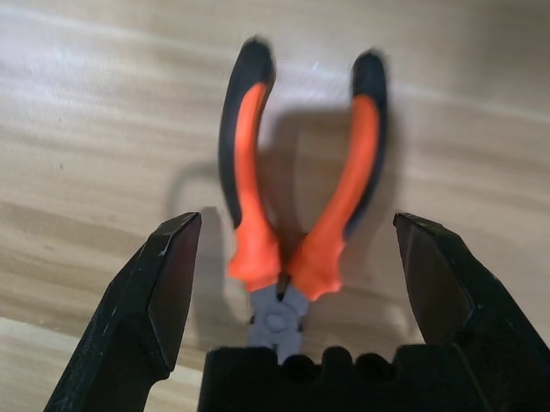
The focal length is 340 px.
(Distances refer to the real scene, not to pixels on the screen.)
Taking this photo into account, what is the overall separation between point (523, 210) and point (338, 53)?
0.295 feet

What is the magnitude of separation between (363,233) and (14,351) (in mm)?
175

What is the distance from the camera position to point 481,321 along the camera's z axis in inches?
2.96

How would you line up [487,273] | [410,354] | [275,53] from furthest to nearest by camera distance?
[275,53] → [487,273] → [410,354]

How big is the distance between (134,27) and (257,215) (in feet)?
0.299

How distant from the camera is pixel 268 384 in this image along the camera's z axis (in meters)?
0.056

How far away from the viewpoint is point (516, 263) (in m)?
0.128

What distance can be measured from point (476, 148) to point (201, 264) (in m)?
0.117

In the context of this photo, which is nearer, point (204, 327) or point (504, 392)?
point (504, 392)

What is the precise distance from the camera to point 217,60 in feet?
0.438

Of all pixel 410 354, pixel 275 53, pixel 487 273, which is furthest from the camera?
pixel 275 53

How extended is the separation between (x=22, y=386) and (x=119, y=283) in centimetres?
13.7

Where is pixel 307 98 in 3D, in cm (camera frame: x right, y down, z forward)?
(1.4, -4.1, 13.0)

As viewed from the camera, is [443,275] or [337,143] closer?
[443,275]

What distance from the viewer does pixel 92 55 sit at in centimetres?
14.1

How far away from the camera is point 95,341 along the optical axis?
69 mm

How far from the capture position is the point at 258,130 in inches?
4.98

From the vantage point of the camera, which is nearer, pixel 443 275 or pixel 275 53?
pixel 443 275

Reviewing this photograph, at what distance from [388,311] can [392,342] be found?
1.3cm

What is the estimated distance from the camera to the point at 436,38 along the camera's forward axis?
0.398ft

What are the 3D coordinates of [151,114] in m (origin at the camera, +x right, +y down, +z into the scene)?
(-0.049, -0.037, 0.140)

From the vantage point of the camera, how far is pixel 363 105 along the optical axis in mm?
118

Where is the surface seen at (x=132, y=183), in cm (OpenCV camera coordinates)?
(-5.9, -0.9, 14.5)
